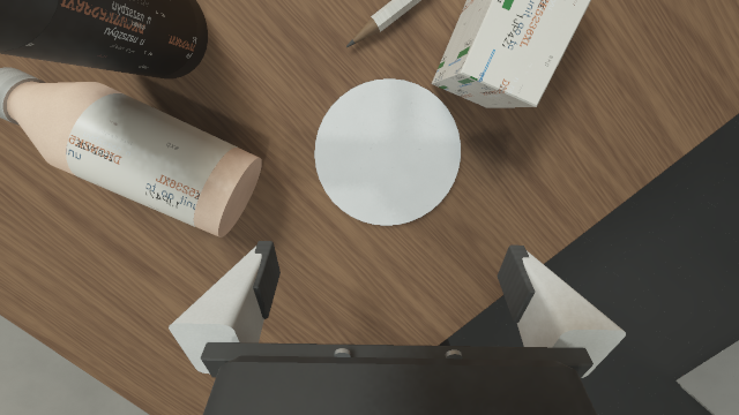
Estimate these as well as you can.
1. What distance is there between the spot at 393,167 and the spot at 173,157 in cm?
Approximately 13.6 centimeters
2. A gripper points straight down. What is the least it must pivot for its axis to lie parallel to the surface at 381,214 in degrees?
Approximately 90 deg
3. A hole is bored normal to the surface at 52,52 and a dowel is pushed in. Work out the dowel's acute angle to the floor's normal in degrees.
Approximately 90 deg
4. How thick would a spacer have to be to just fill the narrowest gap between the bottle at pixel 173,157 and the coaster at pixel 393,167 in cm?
Approximately 3.6 centimeters
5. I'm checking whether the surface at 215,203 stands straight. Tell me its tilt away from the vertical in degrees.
Approximately 87 deg
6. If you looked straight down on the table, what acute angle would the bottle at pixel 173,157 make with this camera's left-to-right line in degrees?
Approximately 26 deg
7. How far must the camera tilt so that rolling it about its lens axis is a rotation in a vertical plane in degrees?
Approximately 74 deg
